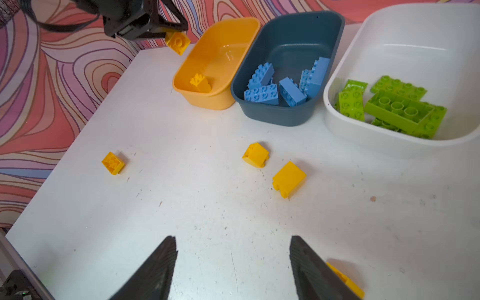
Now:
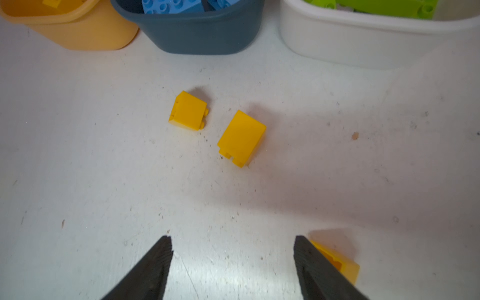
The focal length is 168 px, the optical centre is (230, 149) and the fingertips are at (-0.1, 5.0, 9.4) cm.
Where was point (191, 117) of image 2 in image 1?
[258, 159]
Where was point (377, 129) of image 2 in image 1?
[392, 198]
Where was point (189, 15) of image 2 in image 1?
[270, 105]
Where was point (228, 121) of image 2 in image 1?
[280, 167]
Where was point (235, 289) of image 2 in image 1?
[264, 284]
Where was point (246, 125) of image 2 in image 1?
[292, 172]
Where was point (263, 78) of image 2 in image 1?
[309, 145]
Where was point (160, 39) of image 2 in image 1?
[248, 111]
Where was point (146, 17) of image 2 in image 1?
[245, 101]
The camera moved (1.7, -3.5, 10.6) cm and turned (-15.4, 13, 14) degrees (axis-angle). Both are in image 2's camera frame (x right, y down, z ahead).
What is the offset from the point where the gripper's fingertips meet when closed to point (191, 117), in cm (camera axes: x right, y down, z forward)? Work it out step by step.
Same point in image 1: (258, 159)
Lens distortion: small
Without the rotation = (258, 159) rotated by (15.4, -13, -14) degrees = (216, 111)
Shift in x = 216 - 191 = 25 px
Pixels from centre = 216 - 230 = -14 px
Depth = (focal length * move right - pixels from centre * move ahead) / shift = (168 * 1.7 - (-14) * 10.6) / 25 = (285.6 - (-148.4)) / 25 = 434 / 25 = 17.4 cm
Right of the camera: about -4.0 cm
Down from the camera: about -3.1 cm
Offset = (right, down, depth) - fingertips = (-4.0, -3.1, 17.4) - (-0.1, 5.0, 9.4) = (-3.9, -8.1, 8.0) cm
Between the fingers? no
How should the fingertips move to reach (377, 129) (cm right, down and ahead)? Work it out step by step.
Same point in image 1: (392, 198)
Lens distortion: small
Without the rotation = (392, 198) rotated by (15.4, -13, -14) degrees = (330, 119)
Shift in x = 330 - 377 = -47 px
Pixels from centre = 330 - 230 = 100 px
Depth = (focal length * move right - pixels from centre * move ahead) / shift = (168 * 1.7 - 100 * 10.6) / (-47) = (285.6 - 1060) / (-47) = -774.4 / (-47) = 16.5 cm
Right of the camera = (x - centre x) * depth / focal length = (377 - 230) * 16.5 / 168 = 14.4 cm
Down from the camera = (y - centre y) * depth / focal length = (129 - 149) * 16.5 / 168 = -2.0 cm
Offset = (right, down, depth) - fingertips = (14.4, -2.0, 16.5) - (-0.1, 5.0, 9.4) = (14.5, -7.0, 7.1) cm
Between the fingers? no
